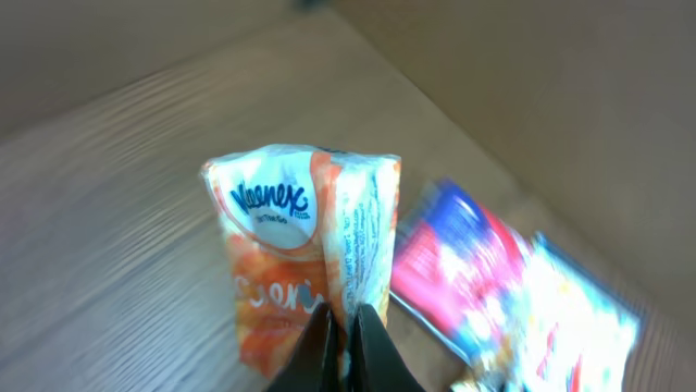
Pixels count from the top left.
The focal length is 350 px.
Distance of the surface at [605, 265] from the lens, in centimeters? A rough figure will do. ~45 cm
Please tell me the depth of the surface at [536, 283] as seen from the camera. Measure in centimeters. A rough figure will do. ~36 cm
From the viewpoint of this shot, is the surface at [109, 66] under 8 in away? No
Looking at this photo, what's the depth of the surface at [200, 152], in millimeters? ~354 mm
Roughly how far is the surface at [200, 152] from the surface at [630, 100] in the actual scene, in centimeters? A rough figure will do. ~43 cm
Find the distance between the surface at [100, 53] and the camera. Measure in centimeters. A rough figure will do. ~32 cm
